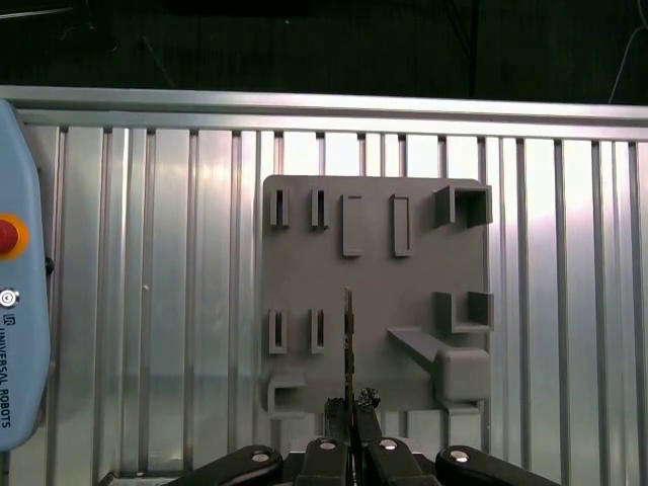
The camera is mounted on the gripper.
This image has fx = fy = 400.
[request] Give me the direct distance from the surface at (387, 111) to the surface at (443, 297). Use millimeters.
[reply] 184 mm.
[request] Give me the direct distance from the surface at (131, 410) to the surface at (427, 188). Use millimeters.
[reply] 340 mm.
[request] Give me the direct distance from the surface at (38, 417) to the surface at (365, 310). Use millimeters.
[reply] 306 mm.
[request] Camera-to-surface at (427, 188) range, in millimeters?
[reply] 378 mm.
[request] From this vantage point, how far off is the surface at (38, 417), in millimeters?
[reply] 351 mm.
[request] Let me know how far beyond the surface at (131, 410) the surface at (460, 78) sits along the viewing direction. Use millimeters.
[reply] 862 mm.
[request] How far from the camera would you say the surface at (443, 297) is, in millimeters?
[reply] 352 mm.
